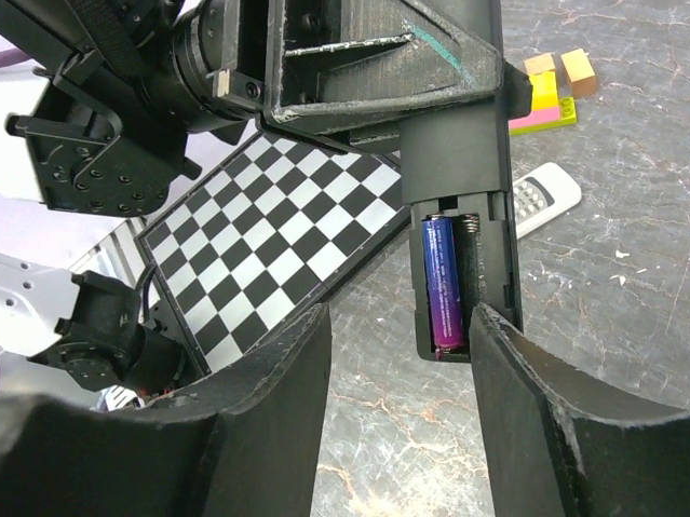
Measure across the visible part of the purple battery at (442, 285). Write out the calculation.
Actual size: about 4.4 cm
Edges: (436, 216), (449, 351)
Size in pixels = sqrt((449 - 436)^2 + (351 - 216)^2) = 136 px
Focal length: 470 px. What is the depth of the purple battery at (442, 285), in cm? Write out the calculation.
Distance = focal length * actual size / size in pixels = 470 * 4.4 / 136 = 15.2 cm
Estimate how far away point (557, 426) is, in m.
0.07
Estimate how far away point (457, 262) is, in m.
0.16
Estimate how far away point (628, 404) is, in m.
0.07
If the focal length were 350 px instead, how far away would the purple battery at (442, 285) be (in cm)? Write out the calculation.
Distance = focal length * actual size / size in pixels = 350 * 4.4 / 136 = 11.3 cm
